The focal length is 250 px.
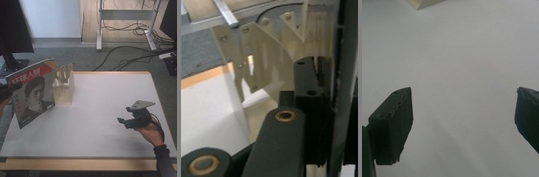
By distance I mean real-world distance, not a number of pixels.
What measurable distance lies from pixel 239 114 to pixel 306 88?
0.352 meters

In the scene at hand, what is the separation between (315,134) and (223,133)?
0.352m

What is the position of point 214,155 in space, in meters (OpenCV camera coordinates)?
(-0.013, 0.017, 0.066)

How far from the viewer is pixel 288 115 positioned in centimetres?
8.0

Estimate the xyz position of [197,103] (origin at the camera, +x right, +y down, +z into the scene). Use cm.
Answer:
(-12.7, 2.7, 47.2)

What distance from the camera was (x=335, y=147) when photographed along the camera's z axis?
74 mm

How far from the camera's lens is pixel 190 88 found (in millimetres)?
504

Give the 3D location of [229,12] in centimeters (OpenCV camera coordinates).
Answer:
(-28.4, -56.4, 187.7)

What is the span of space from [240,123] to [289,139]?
36.9 centimetres

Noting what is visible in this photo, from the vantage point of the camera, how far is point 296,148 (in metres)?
0.064

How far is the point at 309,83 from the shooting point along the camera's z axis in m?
0.095

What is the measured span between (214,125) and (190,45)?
1.363 metres

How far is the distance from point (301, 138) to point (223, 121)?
1.258ft

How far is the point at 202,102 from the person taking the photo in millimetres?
472

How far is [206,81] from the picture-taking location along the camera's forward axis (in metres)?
0.511

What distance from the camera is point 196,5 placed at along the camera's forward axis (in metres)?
2.046

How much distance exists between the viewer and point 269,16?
190.3 centimetres
